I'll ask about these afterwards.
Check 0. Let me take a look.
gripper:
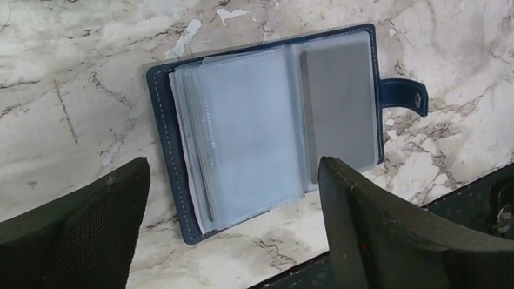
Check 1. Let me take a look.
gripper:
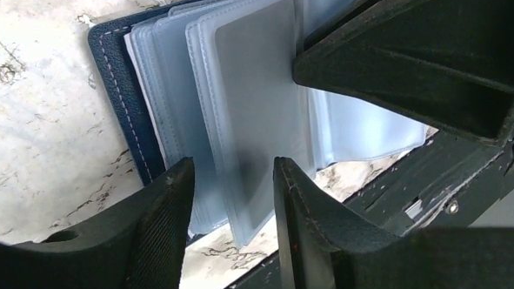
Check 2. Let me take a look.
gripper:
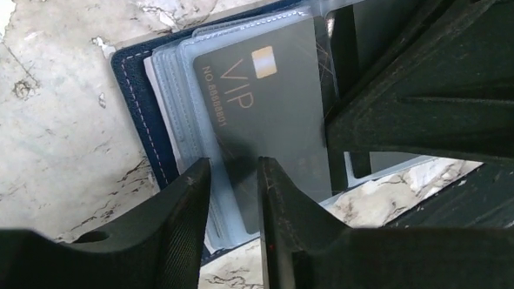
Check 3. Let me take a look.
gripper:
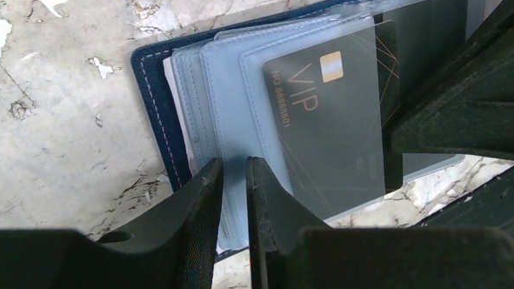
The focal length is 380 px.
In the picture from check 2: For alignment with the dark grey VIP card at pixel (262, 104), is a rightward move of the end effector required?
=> Yep.
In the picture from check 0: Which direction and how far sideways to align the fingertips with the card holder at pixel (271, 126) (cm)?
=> right 1.9
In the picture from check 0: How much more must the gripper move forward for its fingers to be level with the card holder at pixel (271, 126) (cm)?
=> 5.7
